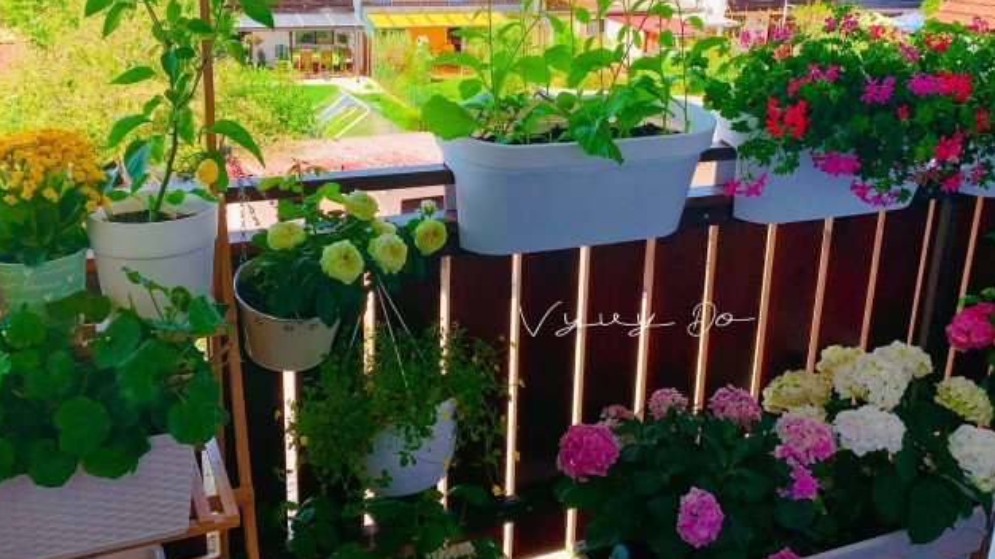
(1) Depth reading at the wooden post near 231,334 in metres?
Solution: 2.24 metres
(2) For the log: distance between the wooden post near 231,334 and the turquoise pot near 38,280 in metres?
Solution: 0.35 metres
(3) Figure out whether the turquoise pot near 38,280 or the white ceramic pot near 574,188 is nearer the camera.
Solution: the turquoise pot
